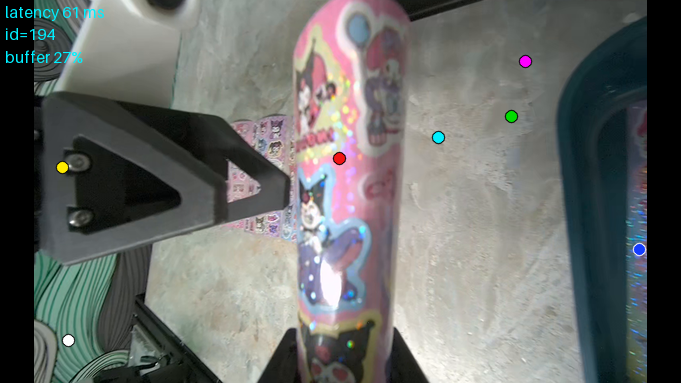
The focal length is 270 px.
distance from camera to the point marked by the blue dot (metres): 0.177
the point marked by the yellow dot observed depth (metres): 0.109
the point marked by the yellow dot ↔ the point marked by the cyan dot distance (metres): 0.261
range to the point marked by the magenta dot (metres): 0.223
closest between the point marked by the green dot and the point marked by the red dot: point marked by the red dot
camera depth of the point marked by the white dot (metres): 0.605
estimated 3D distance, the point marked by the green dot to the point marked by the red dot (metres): 0.223
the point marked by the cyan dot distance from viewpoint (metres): 0.261
